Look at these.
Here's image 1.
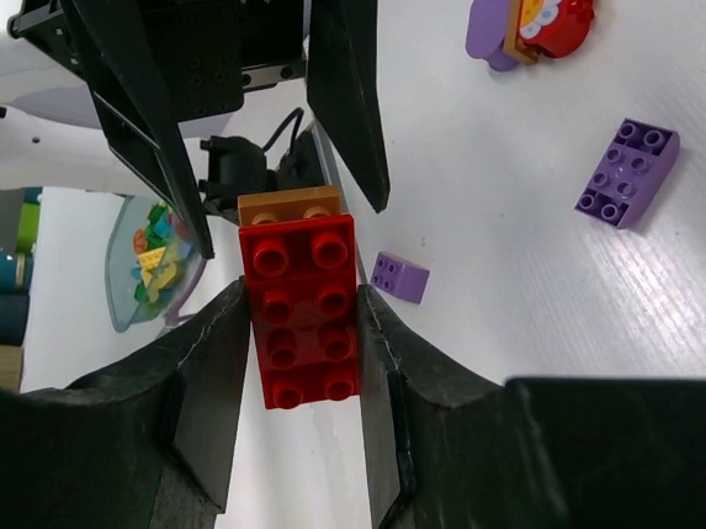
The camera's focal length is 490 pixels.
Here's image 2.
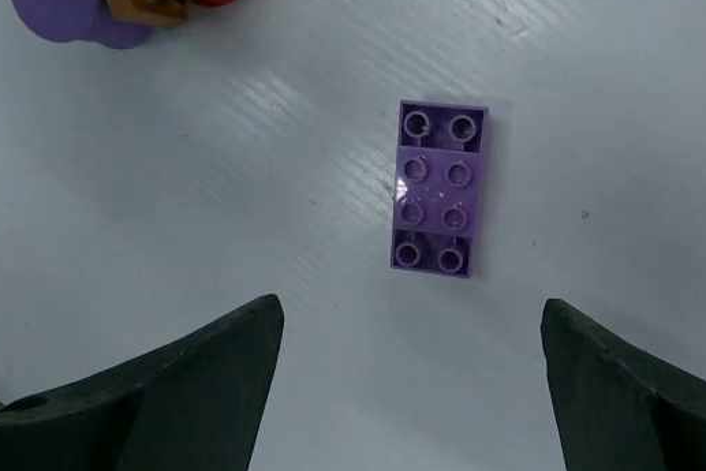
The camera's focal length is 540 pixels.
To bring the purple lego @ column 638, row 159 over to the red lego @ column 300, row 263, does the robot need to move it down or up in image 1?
down
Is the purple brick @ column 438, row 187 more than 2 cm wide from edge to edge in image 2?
yes
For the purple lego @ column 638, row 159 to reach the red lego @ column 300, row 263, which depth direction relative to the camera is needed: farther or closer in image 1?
closer
